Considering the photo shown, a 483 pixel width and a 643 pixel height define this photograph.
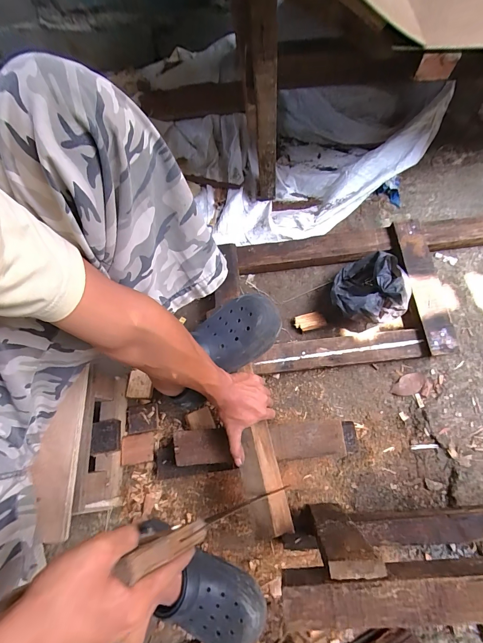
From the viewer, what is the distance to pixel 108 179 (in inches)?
10.43

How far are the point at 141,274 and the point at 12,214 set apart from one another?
139 mm

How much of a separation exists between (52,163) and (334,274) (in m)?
0.67

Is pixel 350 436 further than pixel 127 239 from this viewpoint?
Yes

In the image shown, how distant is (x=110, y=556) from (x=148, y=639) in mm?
564

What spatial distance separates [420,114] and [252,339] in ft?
2.55

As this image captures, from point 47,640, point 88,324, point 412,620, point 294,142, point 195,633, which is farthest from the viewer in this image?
point 294,142

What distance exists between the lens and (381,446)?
0.69m

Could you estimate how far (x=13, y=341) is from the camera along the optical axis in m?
0.35

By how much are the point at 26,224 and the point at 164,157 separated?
0.460 feet

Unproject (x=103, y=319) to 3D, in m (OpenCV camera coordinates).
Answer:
(-0.130, -0.002, 0.303)

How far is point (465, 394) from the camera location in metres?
0.69

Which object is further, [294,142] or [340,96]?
[294,142]

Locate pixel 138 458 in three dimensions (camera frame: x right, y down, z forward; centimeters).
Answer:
(-21.7, 28.9, 68.2)

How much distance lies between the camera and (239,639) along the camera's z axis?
0.53 meters

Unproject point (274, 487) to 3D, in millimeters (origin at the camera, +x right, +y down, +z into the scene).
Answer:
(55, 277, 539)

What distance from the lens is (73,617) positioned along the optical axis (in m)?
0.21

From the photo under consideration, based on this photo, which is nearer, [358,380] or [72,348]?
[72,348]

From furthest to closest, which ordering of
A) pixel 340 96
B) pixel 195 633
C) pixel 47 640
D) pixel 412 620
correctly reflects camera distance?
1. pixel 340 96
2. pixel 195 633
3. pixel 412 620
4. pixel 47 640

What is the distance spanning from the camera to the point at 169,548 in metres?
0.29

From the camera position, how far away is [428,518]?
574 mm

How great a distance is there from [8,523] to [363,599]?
15.90 inches

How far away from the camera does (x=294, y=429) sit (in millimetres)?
617
